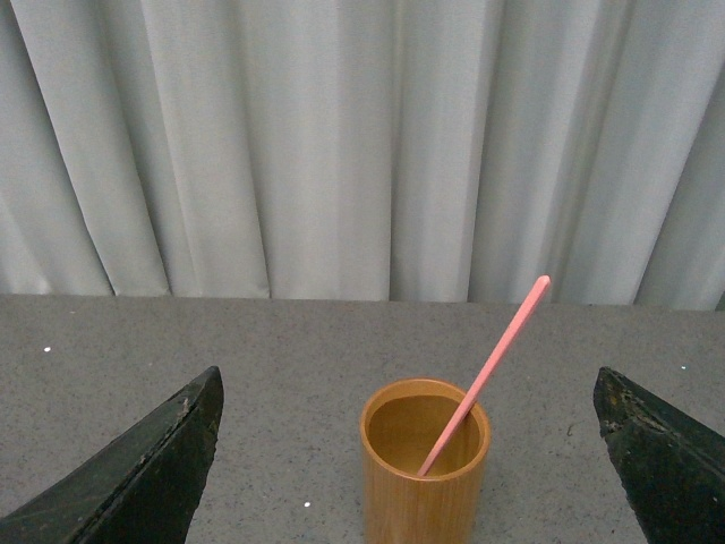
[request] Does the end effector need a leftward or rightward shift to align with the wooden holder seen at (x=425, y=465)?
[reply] Right.
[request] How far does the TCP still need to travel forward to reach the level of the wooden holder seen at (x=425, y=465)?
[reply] 12.9 cm.
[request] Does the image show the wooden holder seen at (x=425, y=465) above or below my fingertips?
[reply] Below.
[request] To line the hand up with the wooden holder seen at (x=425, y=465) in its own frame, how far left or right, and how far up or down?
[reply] 3.5 cm right / 19.9 cm down.
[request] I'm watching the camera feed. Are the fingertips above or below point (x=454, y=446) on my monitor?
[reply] Above.
